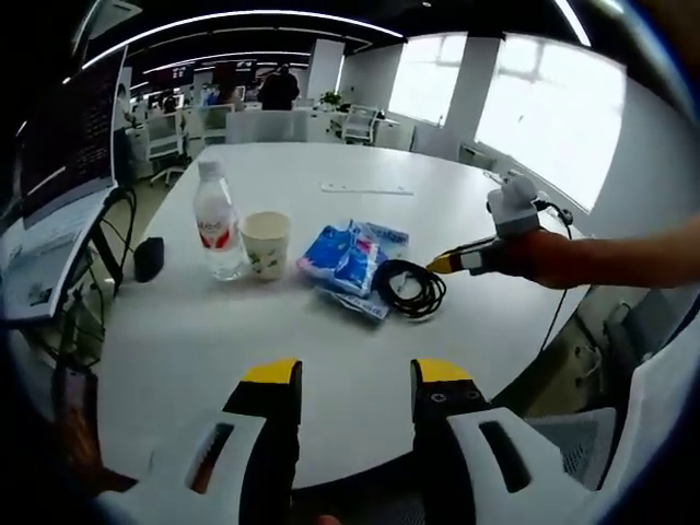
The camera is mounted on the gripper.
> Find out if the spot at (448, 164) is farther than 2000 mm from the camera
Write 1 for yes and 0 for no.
0
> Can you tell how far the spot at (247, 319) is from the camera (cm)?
26.0
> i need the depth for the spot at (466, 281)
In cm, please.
39.9
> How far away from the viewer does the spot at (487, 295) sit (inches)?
14.9
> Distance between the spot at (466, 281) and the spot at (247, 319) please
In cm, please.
37.1
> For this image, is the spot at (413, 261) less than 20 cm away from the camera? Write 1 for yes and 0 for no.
0
